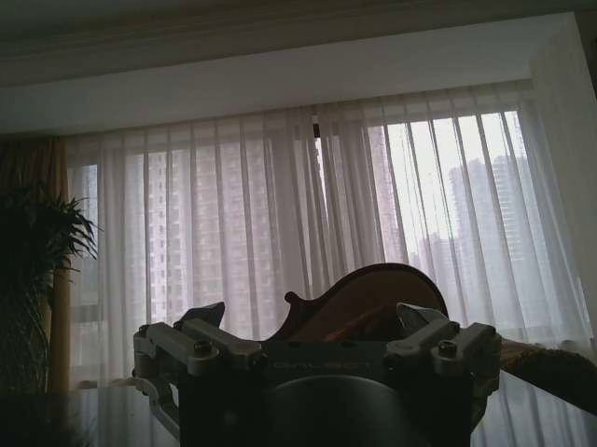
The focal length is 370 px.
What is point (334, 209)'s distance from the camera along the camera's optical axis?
266.9cm

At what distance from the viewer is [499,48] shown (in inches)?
83.00

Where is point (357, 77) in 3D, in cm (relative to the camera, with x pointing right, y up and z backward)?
(40.0, 94.6, -231.6)

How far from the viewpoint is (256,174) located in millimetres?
2752

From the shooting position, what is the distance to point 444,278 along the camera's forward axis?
2.53 m

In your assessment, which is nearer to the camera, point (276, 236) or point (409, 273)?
point (409, 273)

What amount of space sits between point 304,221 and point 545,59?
68.96 inches

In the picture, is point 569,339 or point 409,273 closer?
point 409,273

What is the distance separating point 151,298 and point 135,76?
4.930 ft

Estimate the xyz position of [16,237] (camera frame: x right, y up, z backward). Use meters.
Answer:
(-1.515, -0.060, -1.964)

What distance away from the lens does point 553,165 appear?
210.9 cm

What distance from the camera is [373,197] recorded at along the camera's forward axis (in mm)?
2681

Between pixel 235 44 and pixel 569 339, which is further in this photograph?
pixel 569 339

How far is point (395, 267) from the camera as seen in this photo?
1976mm

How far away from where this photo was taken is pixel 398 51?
6.719 feet

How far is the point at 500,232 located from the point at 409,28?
4.956 ft

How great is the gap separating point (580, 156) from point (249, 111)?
2040 mm

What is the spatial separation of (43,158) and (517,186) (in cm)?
349.5

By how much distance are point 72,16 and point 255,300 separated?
1983 mm

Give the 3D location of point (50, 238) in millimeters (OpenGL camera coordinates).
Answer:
(-1375, -73, -2038)

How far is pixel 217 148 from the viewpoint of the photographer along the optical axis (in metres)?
2.81
